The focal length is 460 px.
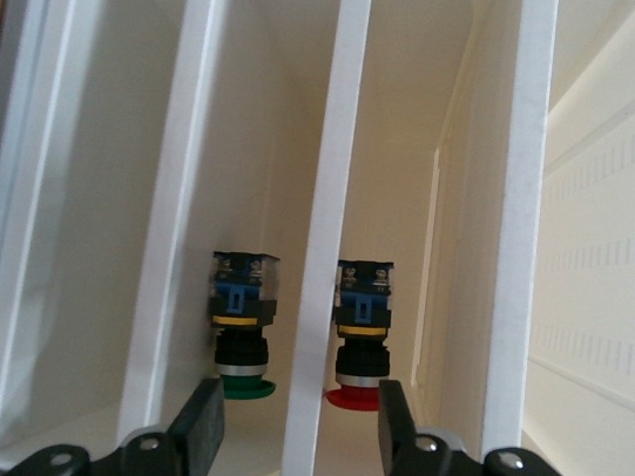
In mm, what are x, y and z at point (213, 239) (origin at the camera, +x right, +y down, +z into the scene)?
(-53, 1, 233)

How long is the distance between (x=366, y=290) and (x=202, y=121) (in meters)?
0.113

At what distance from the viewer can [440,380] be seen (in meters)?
0.258

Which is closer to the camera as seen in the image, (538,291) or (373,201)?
(538,291)

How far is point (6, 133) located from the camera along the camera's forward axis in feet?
0.640

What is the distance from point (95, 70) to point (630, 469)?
29.9 cm

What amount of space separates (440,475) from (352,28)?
0.158 meters

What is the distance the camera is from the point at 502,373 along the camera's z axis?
14.6cm

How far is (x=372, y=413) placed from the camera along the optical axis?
10.88 inches

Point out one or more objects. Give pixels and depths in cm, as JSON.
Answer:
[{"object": "green button", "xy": [242, 328], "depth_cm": 23.4}, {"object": "red button", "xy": [362, 333], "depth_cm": 22.7}]

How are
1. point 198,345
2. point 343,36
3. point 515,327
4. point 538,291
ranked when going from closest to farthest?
point 515,327 < point 343,36 < point 198,345 < point 538,291

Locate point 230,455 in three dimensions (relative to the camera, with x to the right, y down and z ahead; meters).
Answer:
(-0.042, 0.105, 0.217)

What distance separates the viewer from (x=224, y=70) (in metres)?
0.215

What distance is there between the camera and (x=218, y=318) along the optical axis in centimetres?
23.4

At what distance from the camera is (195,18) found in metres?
0.193

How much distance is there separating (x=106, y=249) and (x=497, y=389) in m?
0.208

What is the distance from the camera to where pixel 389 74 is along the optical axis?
1.099ft

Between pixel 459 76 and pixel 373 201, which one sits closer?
pixel 459 76
